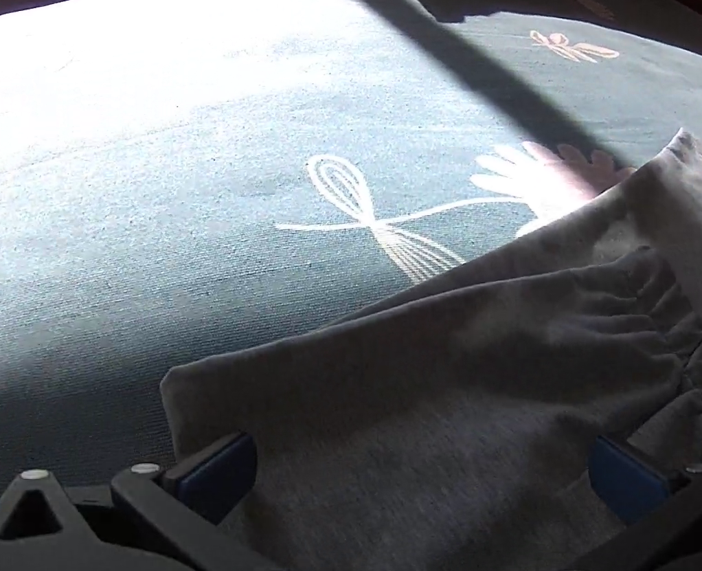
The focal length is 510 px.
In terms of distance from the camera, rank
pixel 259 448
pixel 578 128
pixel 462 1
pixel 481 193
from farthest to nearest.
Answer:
pixel 462 1 → pixel 578 128 → pixel 481 193 → pixel 259 448

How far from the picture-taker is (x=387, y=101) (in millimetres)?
343

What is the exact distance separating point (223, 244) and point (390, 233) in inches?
3.12

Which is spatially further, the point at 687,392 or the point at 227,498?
the point at 687,392

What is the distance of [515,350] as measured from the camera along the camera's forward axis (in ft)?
0.591

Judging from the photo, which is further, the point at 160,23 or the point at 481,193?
the point at 160,23

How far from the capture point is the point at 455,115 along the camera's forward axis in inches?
13.42

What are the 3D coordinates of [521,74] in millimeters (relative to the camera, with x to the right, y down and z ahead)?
(145, -190, 411)

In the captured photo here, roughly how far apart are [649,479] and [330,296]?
0.151 metres

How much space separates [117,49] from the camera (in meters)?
0.392

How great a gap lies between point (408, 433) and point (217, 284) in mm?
104

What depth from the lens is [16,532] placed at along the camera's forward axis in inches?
2.77

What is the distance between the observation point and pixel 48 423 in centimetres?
16.7

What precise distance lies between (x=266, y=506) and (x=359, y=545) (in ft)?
0.100

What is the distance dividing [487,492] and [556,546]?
2.9 centimetres

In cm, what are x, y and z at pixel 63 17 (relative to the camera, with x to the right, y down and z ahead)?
(-34.5, -31.1, 46.8)

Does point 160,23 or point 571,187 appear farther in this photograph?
point 160,23

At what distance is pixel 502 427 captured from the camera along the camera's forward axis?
0.167 m

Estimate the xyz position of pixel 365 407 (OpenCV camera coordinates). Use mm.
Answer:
(4, 42, 172)

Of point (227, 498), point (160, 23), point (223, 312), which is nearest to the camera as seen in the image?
point (227, 498)

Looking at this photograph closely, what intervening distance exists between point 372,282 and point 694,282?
18.0cm

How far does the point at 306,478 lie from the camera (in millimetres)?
153

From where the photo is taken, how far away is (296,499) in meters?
0.147
